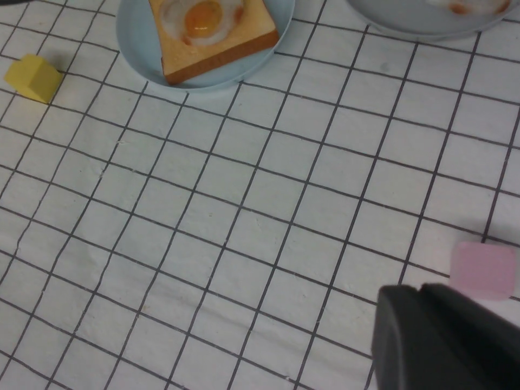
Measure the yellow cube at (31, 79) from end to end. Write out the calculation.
Physical span ~ 4.8 cm
Edges: (23, 95), (43, 58)
Apparent span = sqrt((43 - 23)**2 + (95 - 58)**2) = 42 px
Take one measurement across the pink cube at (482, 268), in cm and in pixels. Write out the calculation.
Physical span ~ 3.9 cm
Edges: (480, 298), (485, 244)
Apparent span = sqrt((485 - 480)**2 + (298 - 244)**2) = 54 px
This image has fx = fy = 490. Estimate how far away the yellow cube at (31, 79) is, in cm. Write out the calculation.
Distance from the camera = focal length * physical span / apparent span = 490 * 4.8 / 42 = 56.0 cm
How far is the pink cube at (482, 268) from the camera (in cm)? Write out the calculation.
Distance from the camera = focal length * physical span / apparent span = 490 * 3.9 / 54 = 35.4 cm
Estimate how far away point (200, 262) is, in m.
0.44
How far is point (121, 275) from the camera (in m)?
0.46
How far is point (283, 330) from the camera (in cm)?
40.2
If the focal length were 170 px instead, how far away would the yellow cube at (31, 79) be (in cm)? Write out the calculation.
Distance from the camera = focal length * physical span / apparent span = 170 * 4.8 / 42 = 19.4 cm
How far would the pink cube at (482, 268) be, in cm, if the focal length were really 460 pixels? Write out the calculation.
Distance from the camera = focal length * physical span / apparent span = 460 * 3.9 / 54 = 33.2 cm
